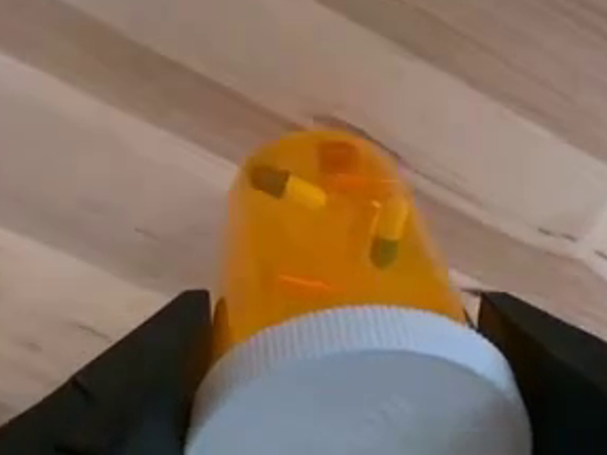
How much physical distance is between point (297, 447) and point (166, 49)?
103 mm

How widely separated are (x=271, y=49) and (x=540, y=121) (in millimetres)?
68

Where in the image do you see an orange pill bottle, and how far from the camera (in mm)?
[322, 242], 101 mm

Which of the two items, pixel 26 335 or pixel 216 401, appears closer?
pixel 216 401

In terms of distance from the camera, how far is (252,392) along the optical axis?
0.078 metres

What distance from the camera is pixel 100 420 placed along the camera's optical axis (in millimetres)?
66

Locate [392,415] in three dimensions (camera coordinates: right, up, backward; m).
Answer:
(0.010, -0.022, -0.082)

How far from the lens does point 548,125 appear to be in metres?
0.169

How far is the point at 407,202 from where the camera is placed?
0.118 metres

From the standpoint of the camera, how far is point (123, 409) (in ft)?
0.223

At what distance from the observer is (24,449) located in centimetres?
6.0

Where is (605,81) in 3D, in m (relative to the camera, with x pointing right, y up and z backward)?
(0.073, 0.035, -0.164)

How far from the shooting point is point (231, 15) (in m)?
0.152

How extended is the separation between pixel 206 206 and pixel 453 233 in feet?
0.216

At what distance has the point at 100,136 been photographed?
165 millimetres

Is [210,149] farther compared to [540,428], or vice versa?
[210,149]

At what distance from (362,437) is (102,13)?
0.367ft

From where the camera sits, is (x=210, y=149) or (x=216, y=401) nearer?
(x=216, y=401)
